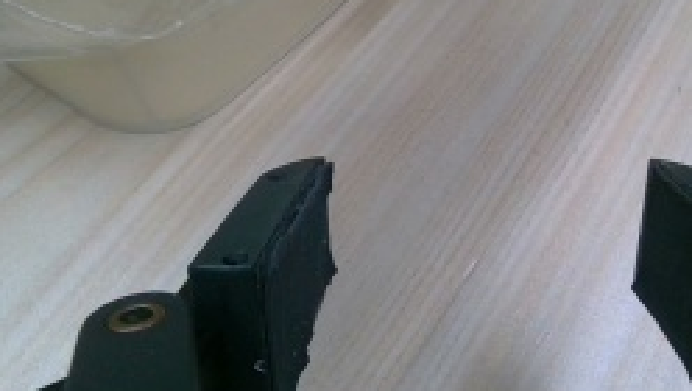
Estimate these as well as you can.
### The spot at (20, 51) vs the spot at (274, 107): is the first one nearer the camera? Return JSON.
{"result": true}

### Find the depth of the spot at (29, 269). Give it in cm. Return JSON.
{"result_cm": 15.2}

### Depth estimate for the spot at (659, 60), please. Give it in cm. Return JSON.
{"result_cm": 17.6}

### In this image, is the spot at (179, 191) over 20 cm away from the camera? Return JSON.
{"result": false}

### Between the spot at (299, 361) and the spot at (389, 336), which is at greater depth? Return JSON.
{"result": "spot at (389, 336)"}

